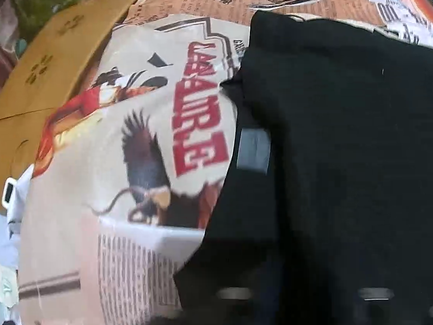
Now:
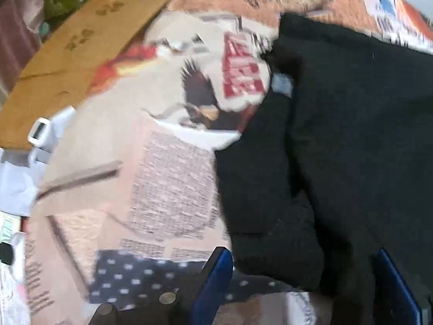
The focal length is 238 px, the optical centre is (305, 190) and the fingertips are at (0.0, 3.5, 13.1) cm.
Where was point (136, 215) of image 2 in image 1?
out of view
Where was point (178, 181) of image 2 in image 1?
[142, 296]
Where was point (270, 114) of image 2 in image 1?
[241, 208]
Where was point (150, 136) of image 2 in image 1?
[99, 241]
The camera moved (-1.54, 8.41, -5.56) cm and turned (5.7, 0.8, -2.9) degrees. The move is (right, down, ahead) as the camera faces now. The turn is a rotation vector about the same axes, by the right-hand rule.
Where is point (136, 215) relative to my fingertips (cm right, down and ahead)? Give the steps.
Match in image 1: out of view, so can't triangulate
Estimated depth ≈ 14.4 cm
Right of the camera ≈ -12.5 cm
Down from the camera ≈ 1.8 cm
Offset = (right, down, depth) − fingertips = (-12.5, 1.8, 14.4) − (0.0, 3.5, 13.1) = (-12.5, -1.7, 1.3) cm
Between the fingers? no
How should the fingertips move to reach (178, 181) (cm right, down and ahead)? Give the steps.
Match in image 1: (142, 296)
Lens distortion: too large to triangulate
Estimated depth ≈ 16.5 cm
Right of the camera ≈ -9.8 cm
Down from the camera ≈ -0.8 cm
Offset = (right, down, depth) − fingertips = (-9.8, -0.8, 16.5) − (0.0, 3.5, 13.1) = (-9.8, -4.3, 3.4) cm
Between the fingers? no
